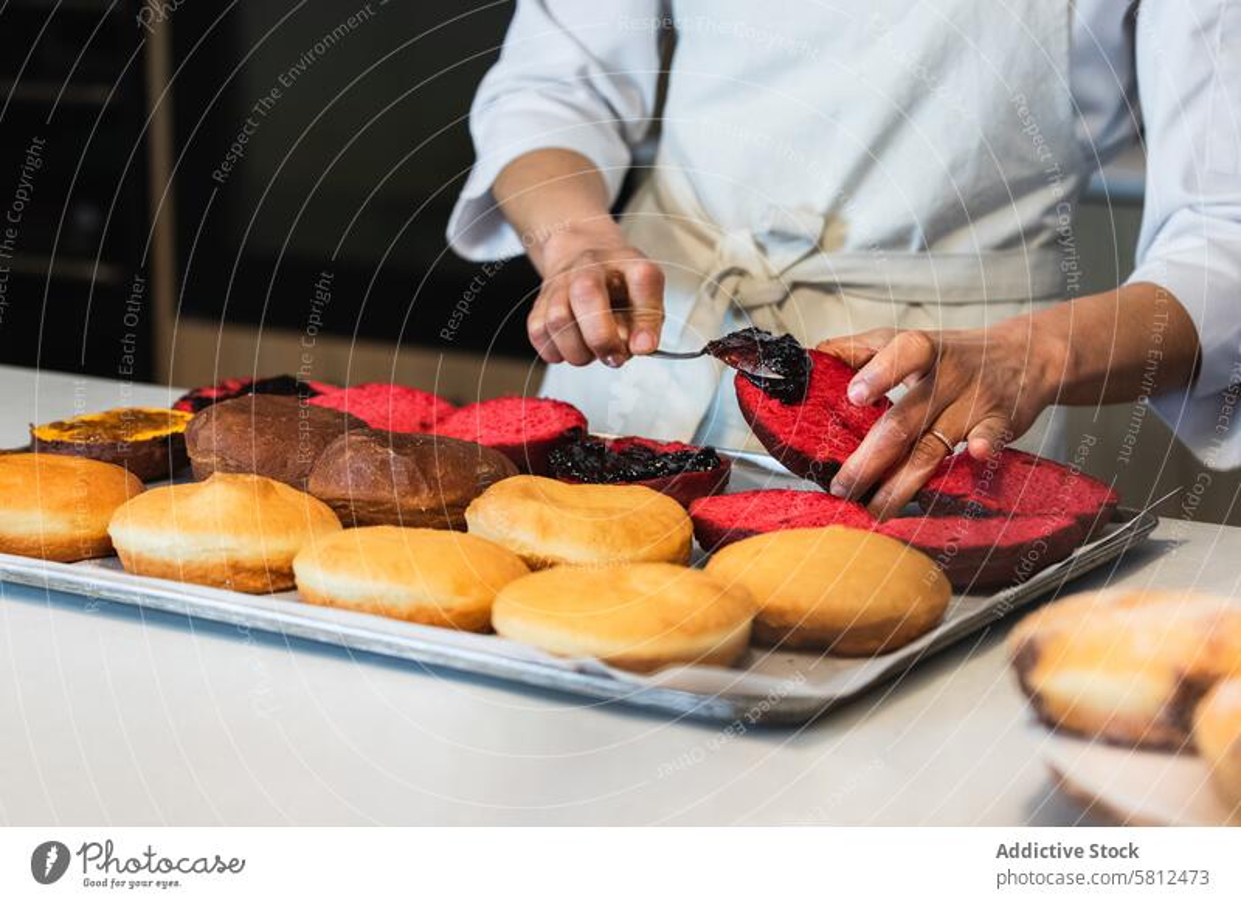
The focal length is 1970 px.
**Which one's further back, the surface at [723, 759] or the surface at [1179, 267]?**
the surface at [1179, 267]

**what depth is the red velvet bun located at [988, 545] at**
32.8 inches

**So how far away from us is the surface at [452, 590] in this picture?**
30.5 inches

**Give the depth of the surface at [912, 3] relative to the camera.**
45.1 inches

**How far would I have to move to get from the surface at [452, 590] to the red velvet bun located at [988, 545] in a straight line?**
9.1 inches

